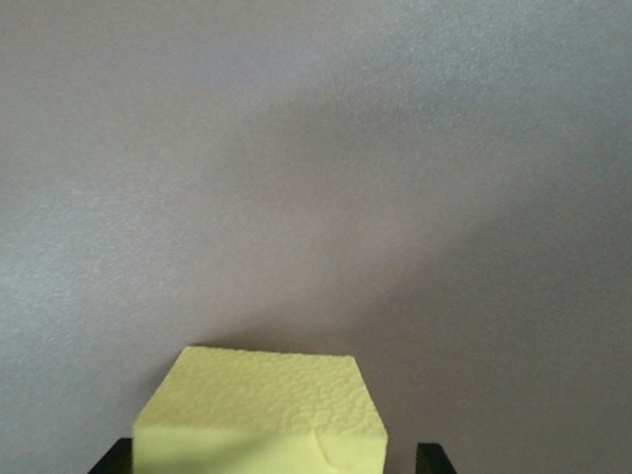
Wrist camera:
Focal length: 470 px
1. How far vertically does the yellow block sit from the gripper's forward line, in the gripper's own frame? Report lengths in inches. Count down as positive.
-1.2
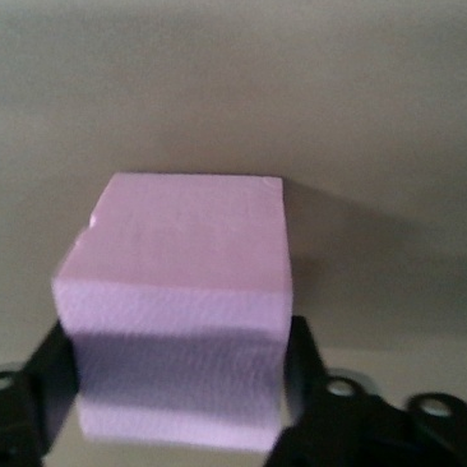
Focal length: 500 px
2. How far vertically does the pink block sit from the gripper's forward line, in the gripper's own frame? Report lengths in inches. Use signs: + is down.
-1.5
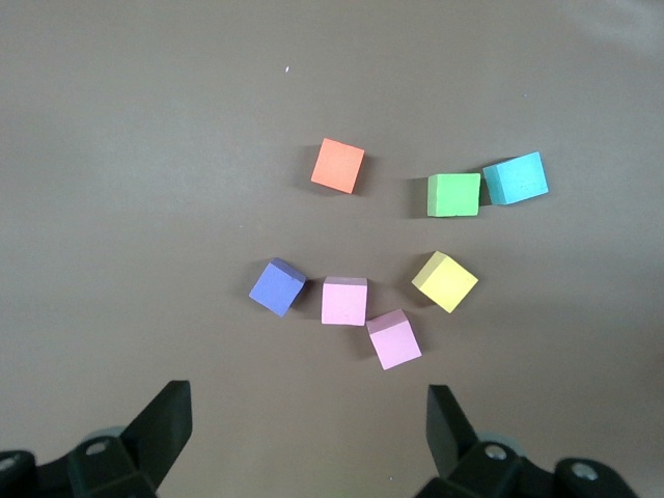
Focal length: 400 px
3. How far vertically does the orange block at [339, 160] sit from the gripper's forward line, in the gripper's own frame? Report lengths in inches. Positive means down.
-6.2
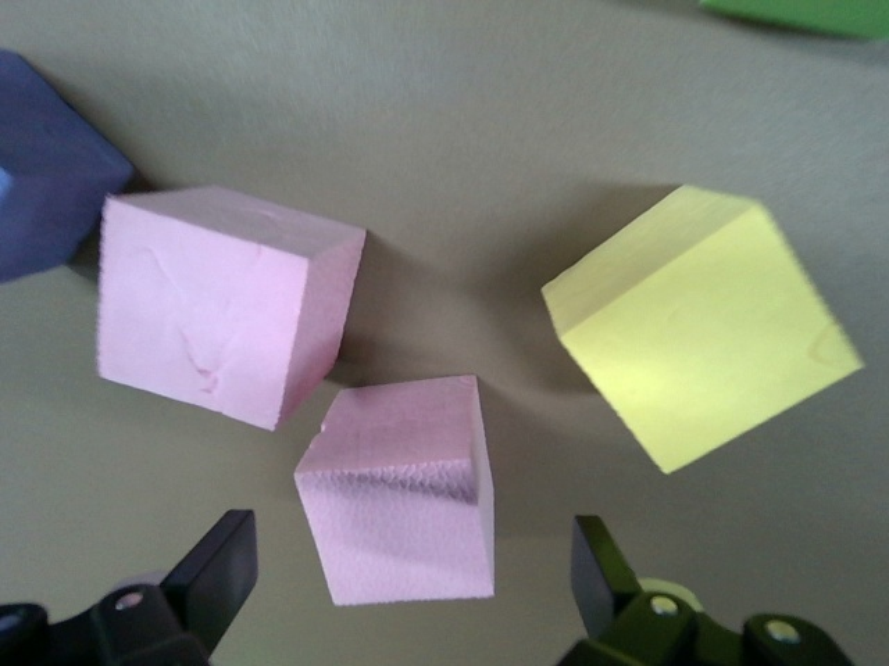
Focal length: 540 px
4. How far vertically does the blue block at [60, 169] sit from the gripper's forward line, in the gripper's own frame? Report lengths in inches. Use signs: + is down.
-4.6
